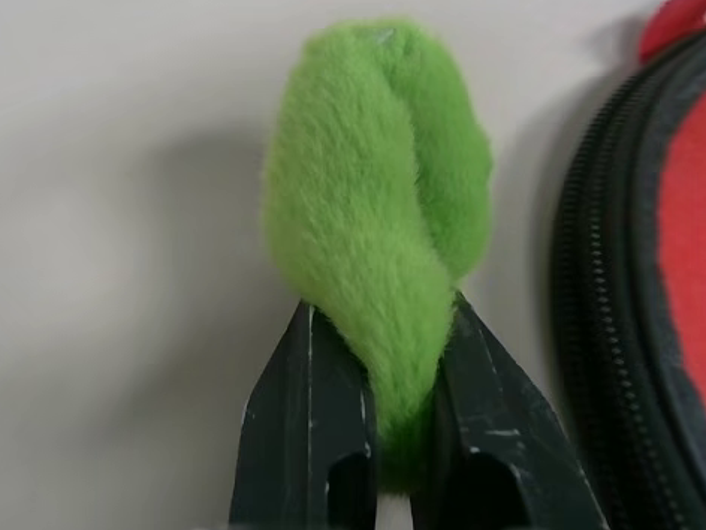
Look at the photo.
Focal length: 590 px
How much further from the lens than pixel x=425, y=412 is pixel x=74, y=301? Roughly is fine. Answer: Something like 31 mm.
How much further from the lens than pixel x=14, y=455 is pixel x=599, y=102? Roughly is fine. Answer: Something like 48 mm.
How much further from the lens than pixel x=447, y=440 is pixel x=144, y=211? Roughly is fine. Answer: Something like 43 mm.
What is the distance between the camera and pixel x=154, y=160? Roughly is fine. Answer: Roughly 111 mm.
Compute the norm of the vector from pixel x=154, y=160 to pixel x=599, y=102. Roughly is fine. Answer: Just about 99 mm.
